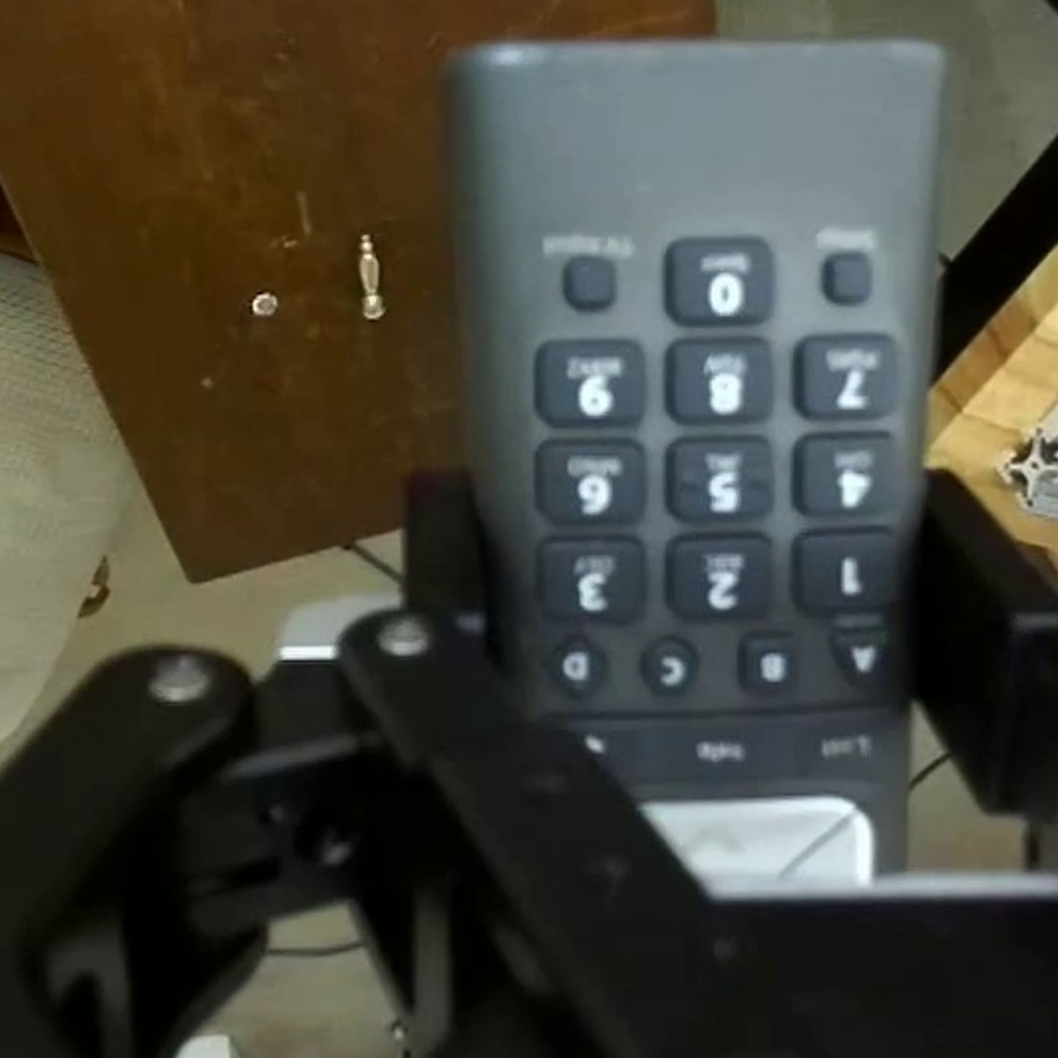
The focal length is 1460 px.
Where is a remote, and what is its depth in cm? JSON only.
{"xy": [691, 177], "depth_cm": 13.9}
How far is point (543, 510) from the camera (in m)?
0.146
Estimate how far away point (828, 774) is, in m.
0.152
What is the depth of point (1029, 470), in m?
0.812
